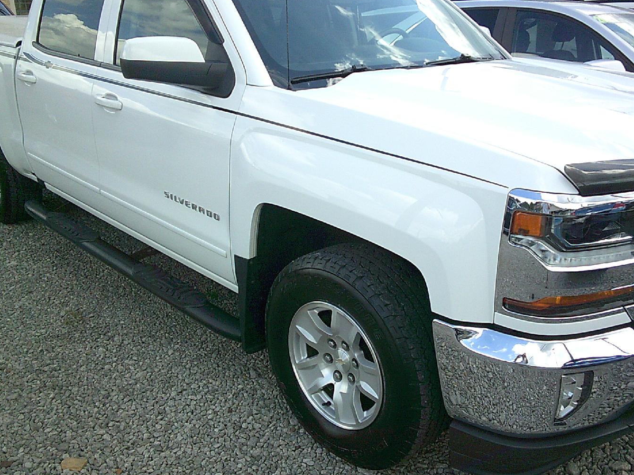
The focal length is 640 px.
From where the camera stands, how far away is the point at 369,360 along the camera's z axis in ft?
7.66

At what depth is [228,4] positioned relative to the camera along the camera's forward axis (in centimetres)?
274

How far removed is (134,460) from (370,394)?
3.37ft

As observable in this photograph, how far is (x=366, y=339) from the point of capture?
2.22m

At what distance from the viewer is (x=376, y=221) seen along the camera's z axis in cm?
208

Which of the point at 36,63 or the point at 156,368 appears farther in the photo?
the point at 36,63

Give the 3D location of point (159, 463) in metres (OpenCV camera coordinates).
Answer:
(-0.63, 0.90, 2.63)

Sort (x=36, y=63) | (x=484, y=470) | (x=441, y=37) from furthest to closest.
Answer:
(x=36, y=63)
(x=441, y=37)
(x=484, y=470)

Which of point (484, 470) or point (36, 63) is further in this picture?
point (36, 63)

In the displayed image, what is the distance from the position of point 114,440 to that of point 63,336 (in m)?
1.05

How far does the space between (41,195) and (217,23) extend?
9.90ft

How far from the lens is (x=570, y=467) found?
100 inches

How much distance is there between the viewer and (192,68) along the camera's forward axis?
2596 millimetres

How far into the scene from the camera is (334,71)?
2671 mm

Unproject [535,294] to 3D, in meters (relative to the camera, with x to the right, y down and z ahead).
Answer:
(0.62, 0.16, 1.81)

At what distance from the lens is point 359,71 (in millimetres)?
2720

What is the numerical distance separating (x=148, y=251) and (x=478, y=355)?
275 centimetres

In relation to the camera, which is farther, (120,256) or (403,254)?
(120,256)

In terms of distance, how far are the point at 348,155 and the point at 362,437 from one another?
1.03 metres

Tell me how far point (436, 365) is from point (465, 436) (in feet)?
0.78

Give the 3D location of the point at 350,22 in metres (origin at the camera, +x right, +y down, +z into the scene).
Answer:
(0.16, -1.01, 2.98)

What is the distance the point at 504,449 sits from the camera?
1971 mm

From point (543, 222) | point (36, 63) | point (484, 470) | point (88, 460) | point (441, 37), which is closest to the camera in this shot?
point (543, 222)
